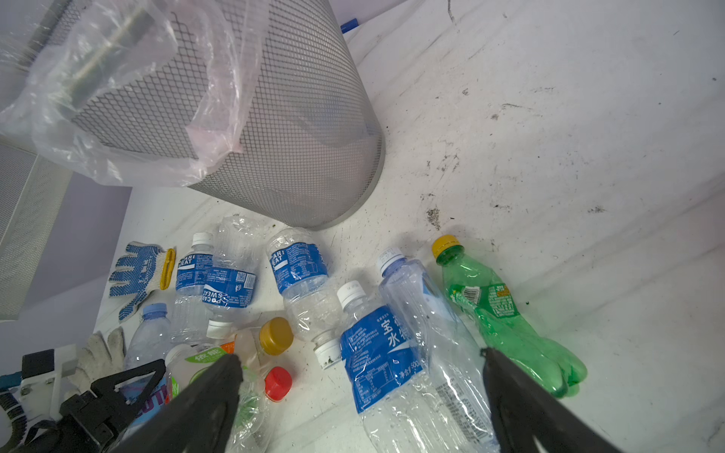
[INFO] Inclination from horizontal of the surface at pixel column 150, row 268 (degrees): 5
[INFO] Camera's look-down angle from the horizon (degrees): 61
